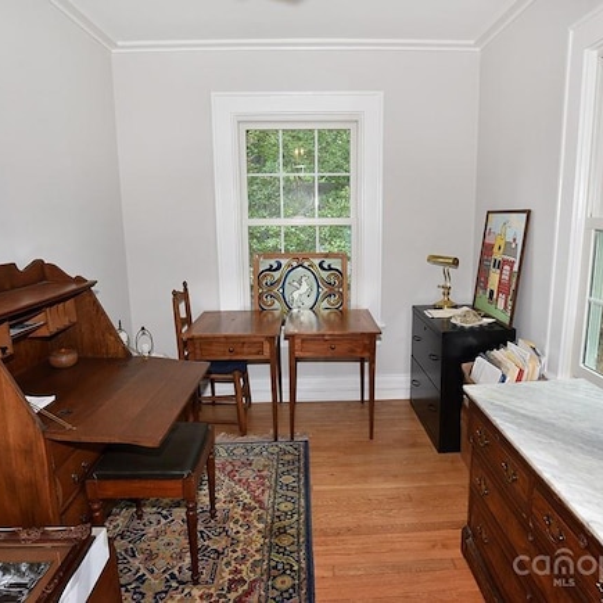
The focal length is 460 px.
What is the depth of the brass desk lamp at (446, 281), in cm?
310.4
